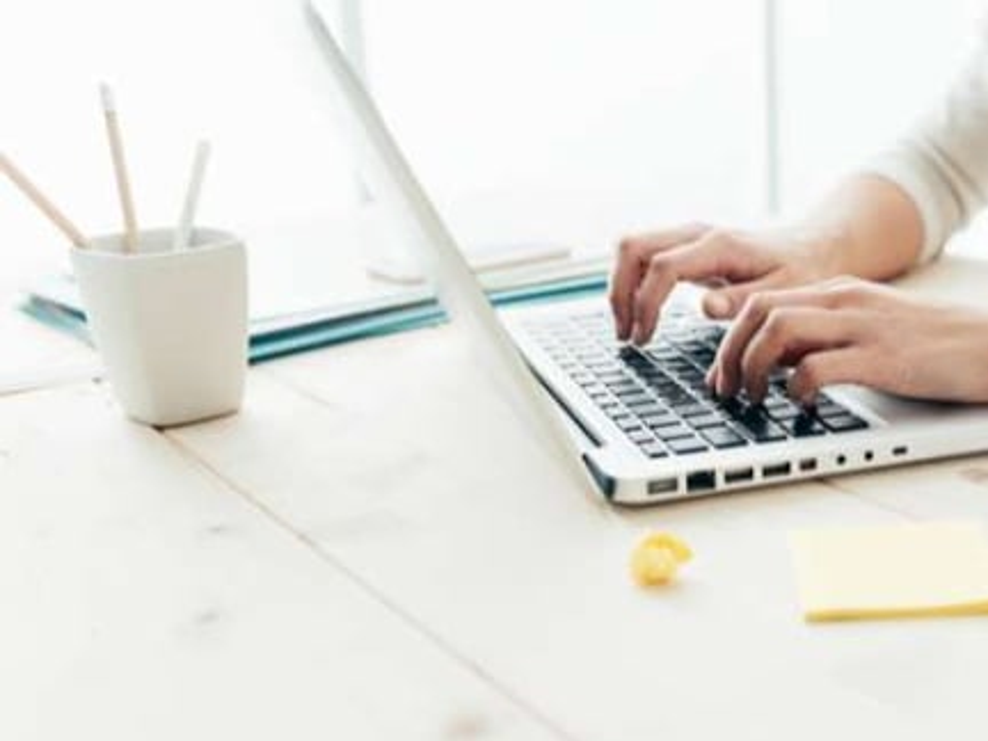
How far from the camera would you say the laptop keyboard @ (678, 385) is?
[1] 0.586 m
[2] 0.836 m
[3] 1.192 m
Answer:
[3] 1.192 m
depth from camera for the pencil @ (120, 168)
[1] 2.452 m
[2] 1.217 m
Answer:
[2] 1.217 m
Which of these two is further from the camera: the spot at pixel (826, 547), the white ceramic mug @ (168, 323)?
[1] the white ceramic mug @ (168, 323)
[2] the spot at pixel (826, 547)
Answer:
[1] the white ceramic mug @ (168, 323)
How far away does the spot at pixel (840, 566) sit from the point where this was shot?
[1] 0.999 m
[2] 1.849 m
[3] 6.332 m
[4] 3.422 m
Answer:
[1] 0.999 m
How far is the spot at pixel (403, 680) from me, looking through this camera?
[1] 0.929 m
[2] 0.613 m
Answer:
[1] 0.929 m
Give an estimate of the distance between the white ceramic mug @ (168, 323) and the pencil @ (120, 168).
[1] 0.091 m
[2] 0.061 m
Answer:
[1] 0.091 m
Quick check: how far is the laptop keyboard @ (678, 385) from the spot at pixel (840, 566)?
[1] 0.449 m
[2] 0.221 m
Answer:
[2] 0.221 m
